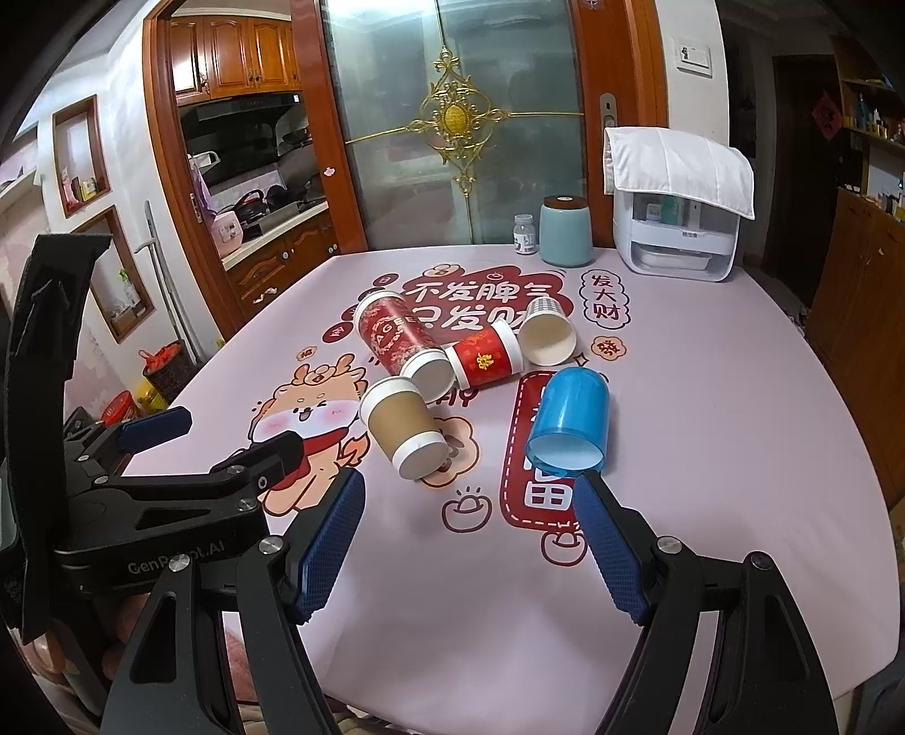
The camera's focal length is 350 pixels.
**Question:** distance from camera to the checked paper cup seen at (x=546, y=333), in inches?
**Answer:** The camera sees the checked paper cup seen at (x=546, y=333) at a depth of 16.5 inches.

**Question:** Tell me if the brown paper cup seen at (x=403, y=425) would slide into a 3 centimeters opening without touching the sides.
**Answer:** No.

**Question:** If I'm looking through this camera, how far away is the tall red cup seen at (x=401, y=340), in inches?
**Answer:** The tall red cup seen at (x=401, y=340) has a depth from the camera of 15.5 inches.

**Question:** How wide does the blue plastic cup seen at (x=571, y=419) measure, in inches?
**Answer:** The blue plastic cup seen at (x=571, y=419) has a width of 2.7 inches.

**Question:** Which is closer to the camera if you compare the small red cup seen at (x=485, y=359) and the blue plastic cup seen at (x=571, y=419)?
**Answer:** The small red cup seen at (x=485, y=359) and the blue plastic cup seen at (x=571, y=419) differ in depth, and the closer of them is the blue plastic cup.

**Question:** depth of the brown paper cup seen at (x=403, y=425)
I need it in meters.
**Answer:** The brown paper cup seen at (x=403, y=425) appears at a camera distance of 0.310 meters.

